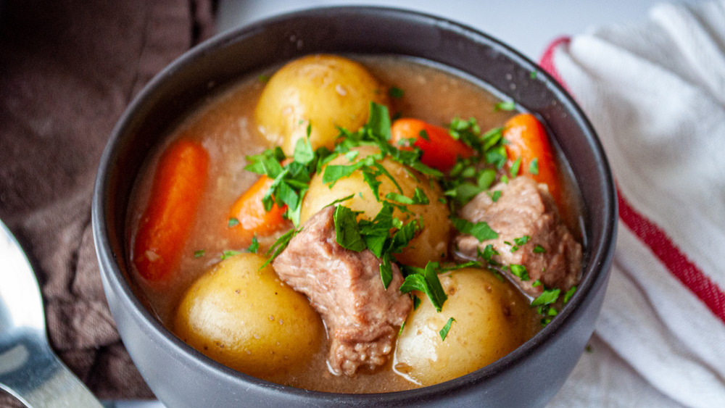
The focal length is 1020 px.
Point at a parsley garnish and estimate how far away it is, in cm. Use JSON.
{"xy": [425, 283], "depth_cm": 27.6}
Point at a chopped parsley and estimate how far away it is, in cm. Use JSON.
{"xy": [474, 229], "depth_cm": 29.9}
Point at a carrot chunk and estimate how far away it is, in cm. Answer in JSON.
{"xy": [171, 209], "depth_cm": 31.2}
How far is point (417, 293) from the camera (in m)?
0.281
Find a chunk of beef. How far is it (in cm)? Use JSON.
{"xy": [344, 293], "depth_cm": 27.5}
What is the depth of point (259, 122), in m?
0.338
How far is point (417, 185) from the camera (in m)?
0.302
